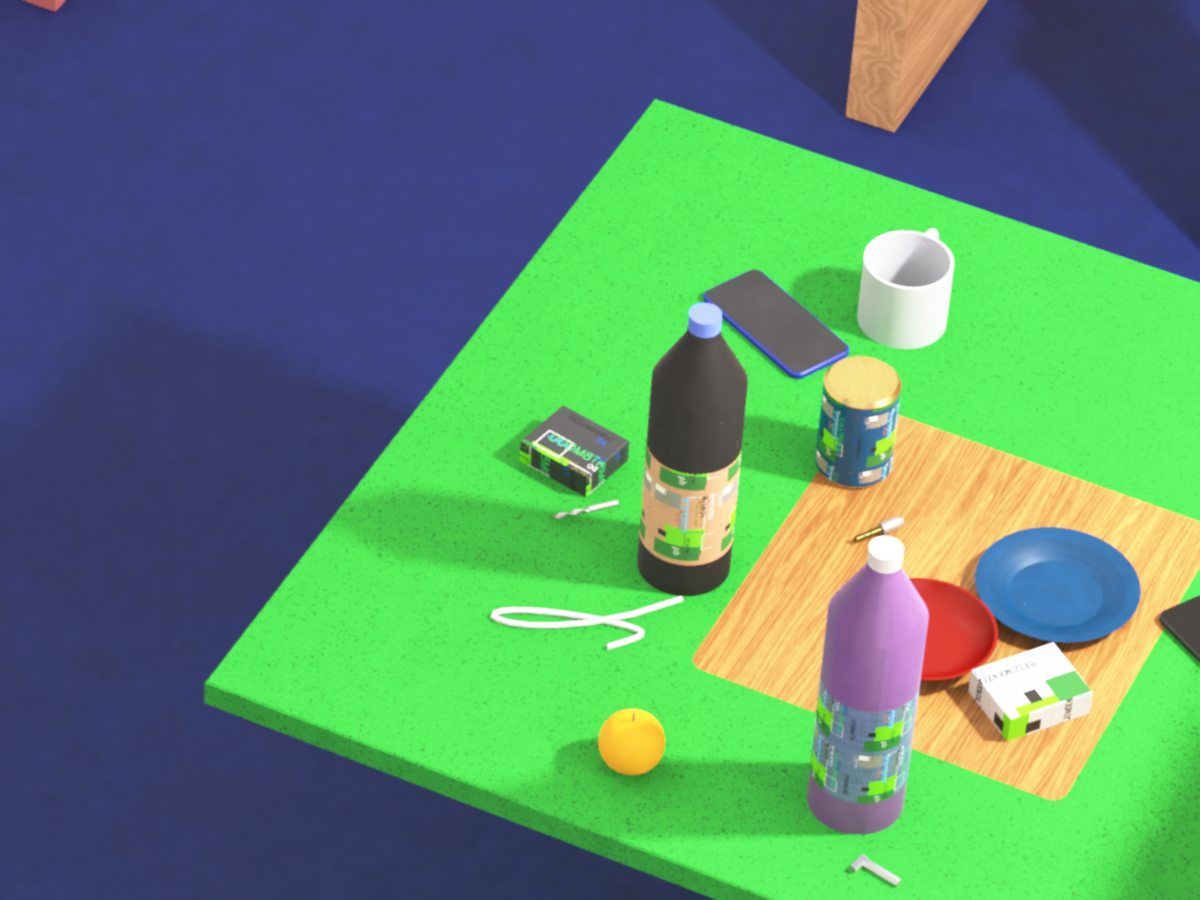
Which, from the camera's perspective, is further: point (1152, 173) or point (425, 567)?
point (1152, 173)

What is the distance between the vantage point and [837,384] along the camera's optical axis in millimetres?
4972

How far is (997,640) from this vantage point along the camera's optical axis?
190.95 inches

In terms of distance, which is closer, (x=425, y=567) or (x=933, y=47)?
(x=425, y=567)

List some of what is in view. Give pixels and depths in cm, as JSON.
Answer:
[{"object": "hex key", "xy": [874, 869], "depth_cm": 465.5}, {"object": "mug", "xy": [905, 289], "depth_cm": 513.1}]

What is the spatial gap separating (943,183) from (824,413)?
140.1cm

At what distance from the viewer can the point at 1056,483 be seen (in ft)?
16.57

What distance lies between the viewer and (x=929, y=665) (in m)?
4.85

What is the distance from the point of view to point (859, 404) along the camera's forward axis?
4.96 m

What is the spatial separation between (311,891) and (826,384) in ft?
2.84

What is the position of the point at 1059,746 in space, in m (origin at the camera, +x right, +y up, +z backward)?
(0.418, -0.270, -4.788)

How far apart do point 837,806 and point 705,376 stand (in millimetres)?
406

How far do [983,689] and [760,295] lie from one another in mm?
590

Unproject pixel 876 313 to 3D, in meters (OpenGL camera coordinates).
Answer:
(0.271, 0.134, -5.167)

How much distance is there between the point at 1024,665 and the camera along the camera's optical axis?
482.2 cm

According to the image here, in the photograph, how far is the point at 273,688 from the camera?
4.79 metres

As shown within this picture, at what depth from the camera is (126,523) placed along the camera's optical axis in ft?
19.14

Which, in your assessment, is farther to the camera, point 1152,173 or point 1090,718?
point 1152,173
